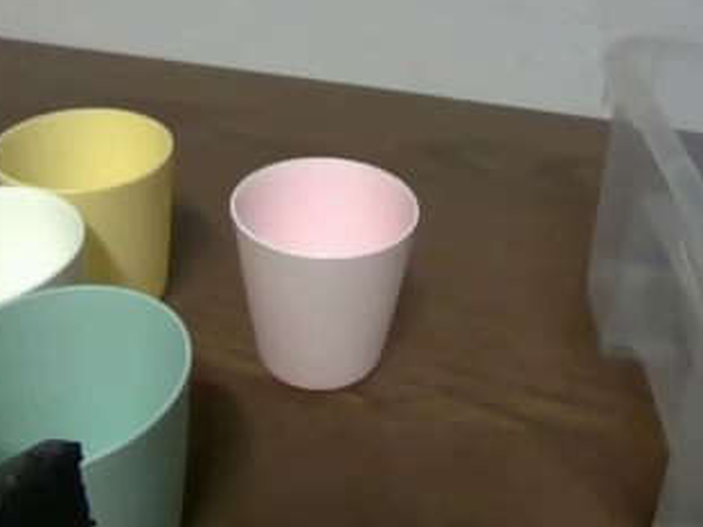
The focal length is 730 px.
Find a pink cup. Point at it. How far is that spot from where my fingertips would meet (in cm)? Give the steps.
Where the fingertips would meet: pixel (414, 474), depth ≈ 9.5 cm
Pink cup: pixel (323, 269), depth ≈ 27.8 cm
Forward = object depth − fingertip depth = 27.8 − 9.5 = 18.3 cm
Right of the fingertips ≈ -3.7 cm
Down from the fingertips ≈ -1.4 cm
Total distance = √(forward² + right² + down²) = √(18.3² + (-3.7)² + (-1.4)²) = 18.7 cm
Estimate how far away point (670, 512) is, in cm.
26.2
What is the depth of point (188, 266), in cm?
39.7
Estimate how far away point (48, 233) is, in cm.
29.0
